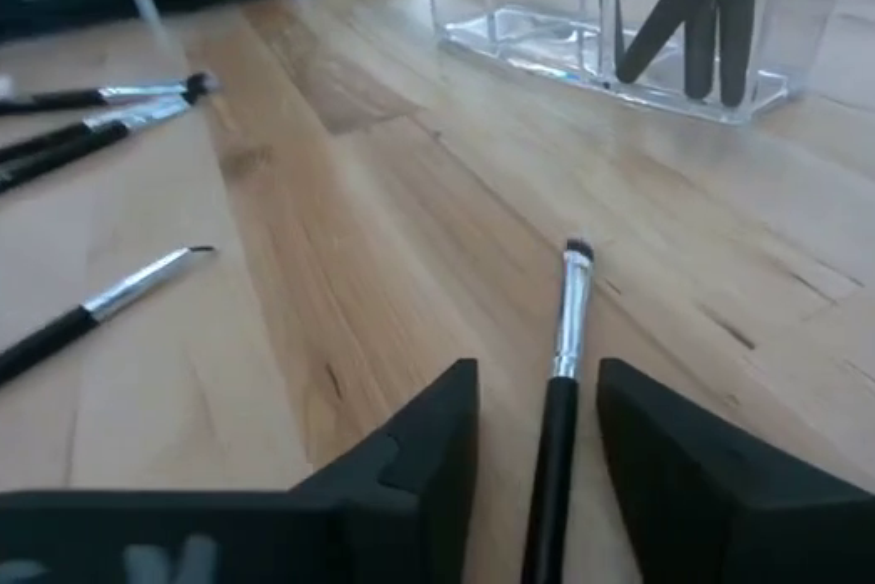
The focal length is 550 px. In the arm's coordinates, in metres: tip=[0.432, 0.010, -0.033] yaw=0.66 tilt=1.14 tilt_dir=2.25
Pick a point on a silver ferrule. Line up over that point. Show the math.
Silver ferrule: at (143, 281)
Going straight down, the gripper lands at: (540, 400)
Gap right in the image ≈ -0.117 m
Gap up in the image ≈ 0.050 m
Image right, in the arm's axes = (cos(yaw), sin(yaw)) = (cos(0.66), sin(0.66)) = (0.790, 0.613)
Image up, in the arm's axes = (-sin(yaw), cos(yaw)) = (-0.613, 0.790)
Move = gap right * image right + gap up * image up = -0.117 * (0.790, 0.613) + 0.050 * (-0.613, 0.790) = (-0.123, -0.032) m
Target = tip + move = (0.432, 0.010) + (-0.123, -0.032) = (0.309, -0.022) m
Length of the move = sqrt((-0.123)^2 + (-0.032)^2) = 0.127 m
Already lined up (within 0.02 m)? 0.127 >= 0.02, so no
